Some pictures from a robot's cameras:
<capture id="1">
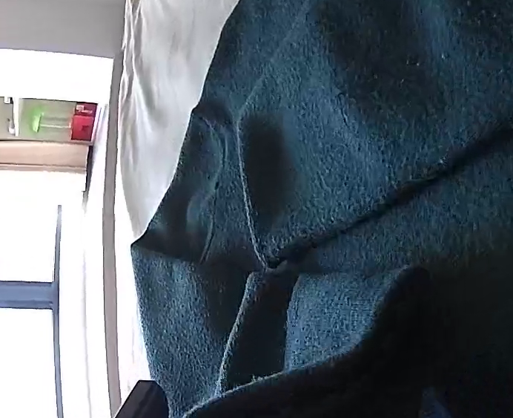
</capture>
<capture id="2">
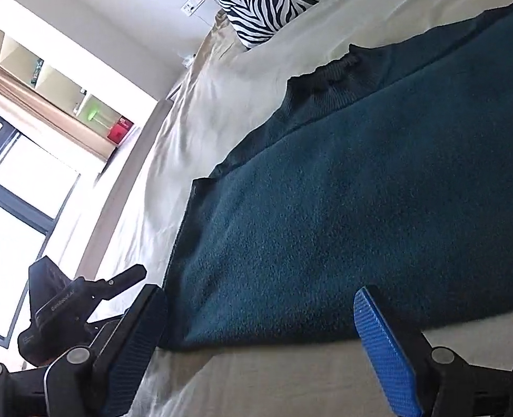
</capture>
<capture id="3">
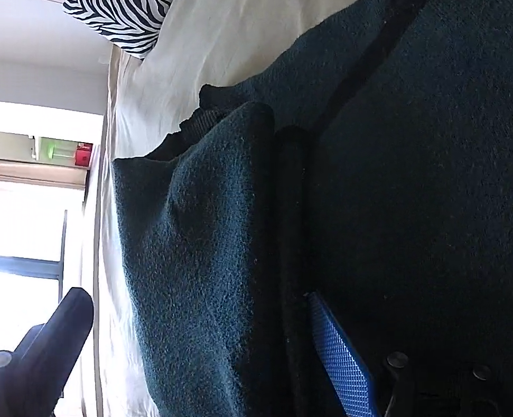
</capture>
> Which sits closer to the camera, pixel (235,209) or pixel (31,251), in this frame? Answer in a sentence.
That's pixel (235,209).
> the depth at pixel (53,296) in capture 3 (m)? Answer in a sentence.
The depth is 2.38 m.
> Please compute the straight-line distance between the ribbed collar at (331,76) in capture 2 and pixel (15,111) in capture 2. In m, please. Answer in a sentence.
I get 2.89 m.
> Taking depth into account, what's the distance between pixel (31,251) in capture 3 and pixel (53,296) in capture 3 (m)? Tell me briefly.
Estimated: 0.46 m.
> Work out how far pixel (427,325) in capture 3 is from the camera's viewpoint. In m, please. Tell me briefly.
Looks like 0.09 m.
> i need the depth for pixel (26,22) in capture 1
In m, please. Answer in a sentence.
It's roughly 1.95 m from the lens.
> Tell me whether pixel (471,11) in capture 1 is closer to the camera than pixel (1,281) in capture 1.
Yep.
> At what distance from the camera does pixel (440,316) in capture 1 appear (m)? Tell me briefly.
0.14 m from the camera.
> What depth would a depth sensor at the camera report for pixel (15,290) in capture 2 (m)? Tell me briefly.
About 2.09 m.
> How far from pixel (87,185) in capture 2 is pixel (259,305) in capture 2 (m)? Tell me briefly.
Close to 2.76 m.
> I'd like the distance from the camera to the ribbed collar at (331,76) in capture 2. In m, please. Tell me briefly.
About 0.37 m.
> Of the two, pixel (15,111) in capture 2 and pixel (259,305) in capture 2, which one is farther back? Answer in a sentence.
I'd go with pixel (15,111) in capture 2.
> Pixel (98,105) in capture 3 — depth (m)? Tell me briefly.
Estimated at 1.96 m.
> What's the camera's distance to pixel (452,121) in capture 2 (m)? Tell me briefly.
Around 0.21 m.
